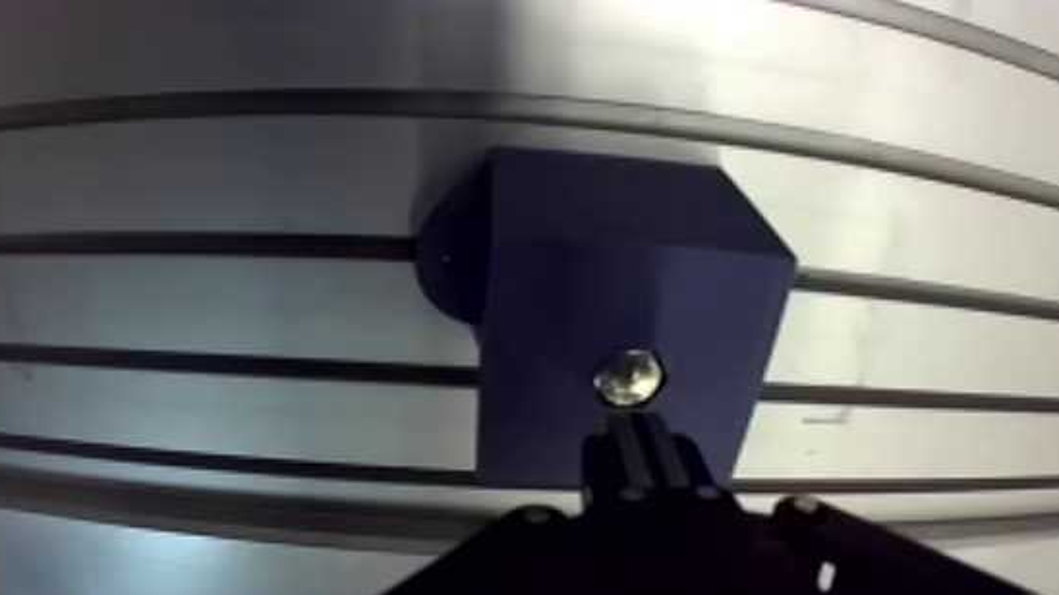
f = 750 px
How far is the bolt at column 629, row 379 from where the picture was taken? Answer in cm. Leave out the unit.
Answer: 18.5
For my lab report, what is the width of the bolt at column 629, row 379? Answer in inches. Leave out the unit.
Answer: 0.7
